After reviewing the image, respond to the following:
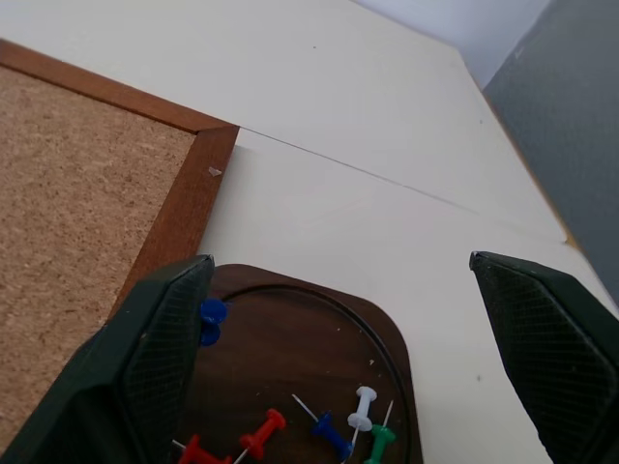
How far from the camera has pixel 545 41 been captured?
518 millimetres

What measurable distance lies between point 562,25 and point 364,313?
1.826 feet

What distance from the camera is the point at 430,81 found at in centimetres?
41.2

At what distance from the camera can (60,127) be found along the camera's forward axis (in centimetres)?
15.7

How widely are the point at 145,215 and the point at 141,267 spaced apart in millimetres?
26

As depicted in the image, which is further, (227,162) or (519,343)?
(227,162)

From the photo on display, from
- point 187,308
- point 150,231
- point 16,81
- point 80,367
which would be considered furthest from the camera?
point 16,81

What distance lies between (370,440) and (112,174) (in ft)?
0.457

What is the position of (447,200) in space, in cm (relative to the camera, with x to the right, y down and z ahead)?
(9.9, -2.2, 26.5)

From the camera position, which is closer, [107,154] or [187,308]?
[187,308]

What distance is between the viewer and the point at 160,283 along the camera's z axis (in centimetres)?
7.4

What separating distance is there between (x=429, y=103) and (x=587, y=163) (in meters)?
0.212

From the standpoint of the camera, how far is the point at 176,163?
169 millimetres

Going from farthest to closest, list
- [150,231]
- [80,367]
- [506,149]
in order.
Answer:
[506,149] → [150,231] → [80,367]

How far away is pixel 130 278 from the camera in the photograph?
0.124 m

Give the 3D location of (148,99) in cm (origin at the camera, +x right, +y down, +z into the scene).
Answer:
(-7.8, -6.6, 18.7)

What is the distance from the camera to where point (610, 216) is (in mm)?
390

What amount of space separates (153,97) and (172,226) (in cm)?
8.4

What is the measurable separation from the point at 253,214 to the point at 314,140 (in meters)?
0.090

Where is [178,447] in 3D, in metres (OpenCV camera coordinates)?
(-0.035, 0.058, 0.102)

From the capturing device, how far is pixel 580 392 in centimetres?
6.3

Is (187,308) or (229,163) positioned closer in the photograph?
(187,308)

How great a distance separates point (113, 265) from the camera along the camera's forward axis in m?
0.127
